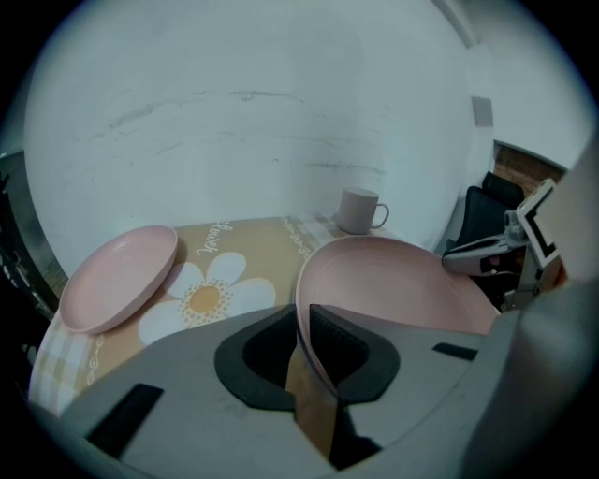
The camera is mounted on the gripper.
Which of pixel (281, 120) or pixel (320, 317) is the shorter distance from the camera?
Pixel (320, 317) sits closer.

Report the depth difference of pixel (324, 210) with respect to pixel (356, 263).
Around 21.7 centimeters, I think.

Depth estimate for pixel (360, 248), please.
Looks like 19.9 centimeters.

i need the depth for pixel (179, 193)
Its depth is about 25.4 centimeters.

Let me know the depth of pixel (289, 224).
Looks like 32.9 centimeters.

